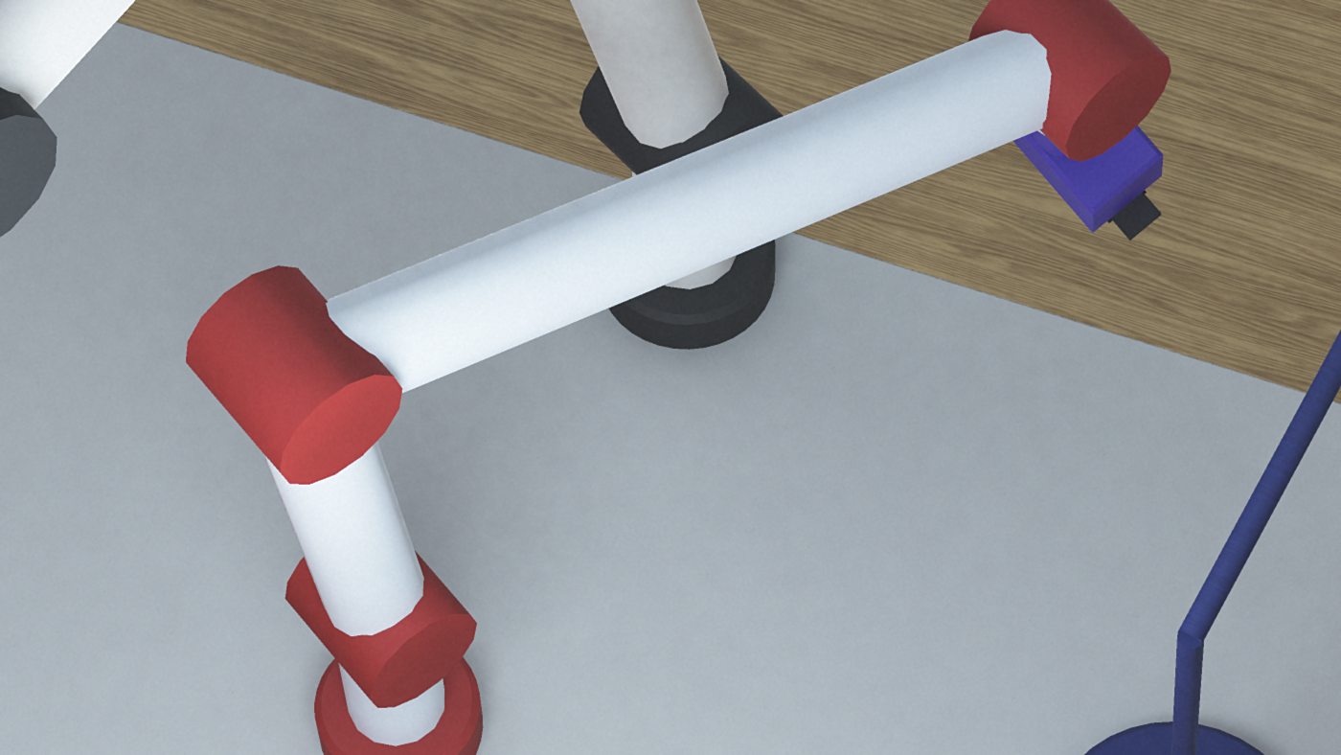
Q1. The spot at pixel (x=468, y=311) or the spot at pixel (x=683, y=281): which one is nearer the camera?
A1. The spot at pixel (x=468, y=311) is the nearer one.

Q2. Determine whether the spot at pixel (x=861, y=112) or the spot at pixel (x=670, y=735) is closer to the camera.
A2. The spot at pixel (x=861, y=112) is nearer the lens.

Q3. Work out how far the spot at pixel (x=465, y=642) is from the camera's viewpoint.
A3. 1.98 m from the camera.

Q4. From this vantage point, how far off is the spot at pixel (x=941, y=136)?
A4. Roughly 1.83 m.

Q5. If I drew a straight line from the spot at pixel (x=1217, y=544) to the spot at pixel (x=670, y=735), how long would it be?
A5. roughly 0.32 m

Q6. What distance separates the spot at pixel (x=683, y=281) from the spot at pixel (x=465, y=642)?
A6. It comes to 0.30 m.

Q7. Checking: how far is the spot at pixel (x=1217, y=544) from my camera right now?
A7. Approximately 2.15 m.

